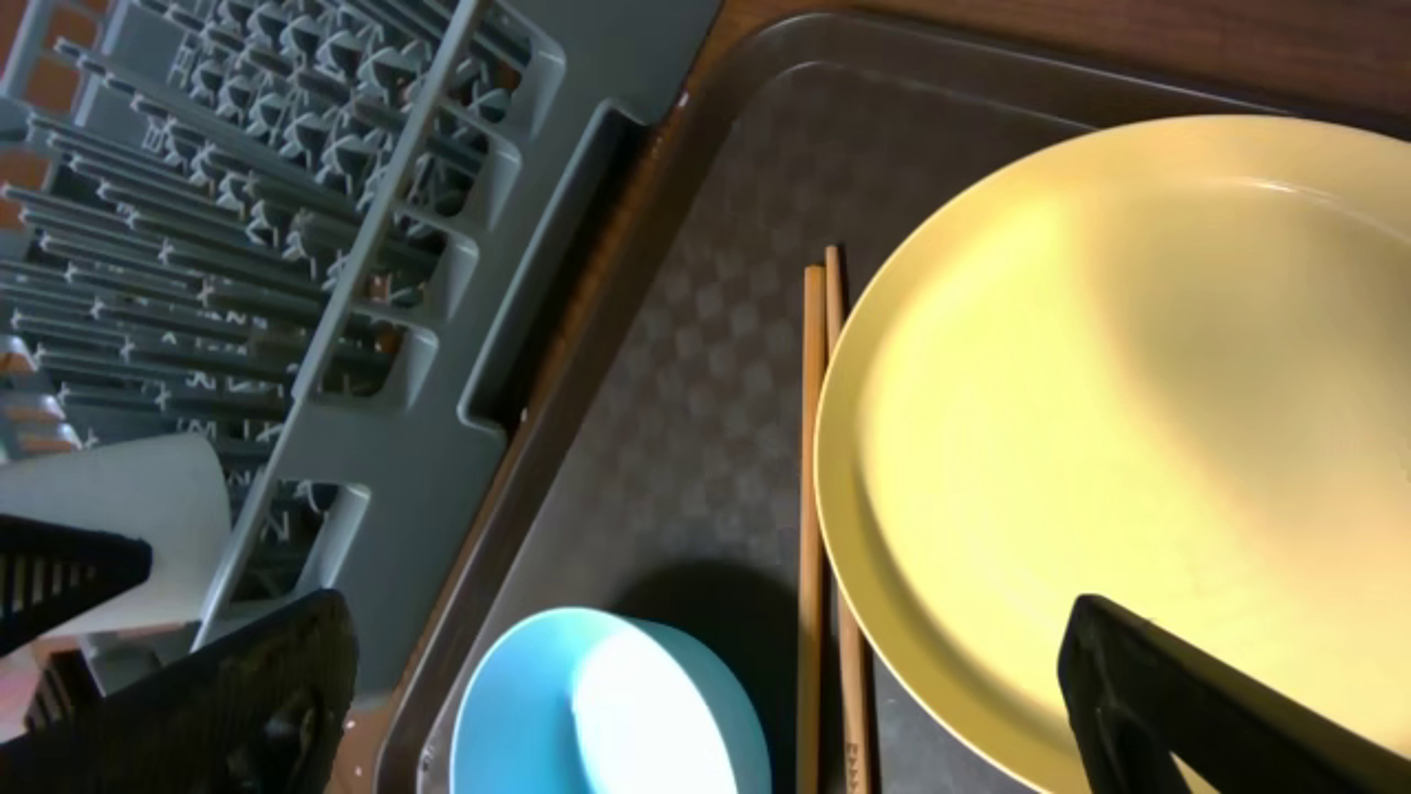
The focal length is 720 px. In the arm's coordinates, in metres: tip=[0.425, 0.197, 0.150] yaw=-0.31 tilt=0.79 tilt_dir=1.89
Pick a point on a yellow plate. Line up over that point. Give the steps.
Yellow plate: pixel (1114, 415)
Spot straight below the gripper: (950, 583)
Error right in the image ≈ 0.049 m
Error up in the image ≈ 0.050 m
Image right, in the arm's axes = (cos(yaw), sin(yaw)) = (cos(-0.31), sin(-0.31)) = (0.952, -0.305)
Image up, in the arm's axes = (-sin(yaw), cos(yaw)) = (0.305, 0.952)
Move = error right * image right + error up * image up = 0.049 * (0.952, -0.305) + 0.050 * (0.305, 0.952) = (0.062, 0.033) m
Target = tip + move = (0.425, 0.197) + (0.062, 0.033) = (0.487, 0.230) m
Distance to move = sqrt(0.062^2 + 0.033^2) = 0.070 m
Lined up to begin with (within 0.02 m)? 0.070 >= 0.02, so no
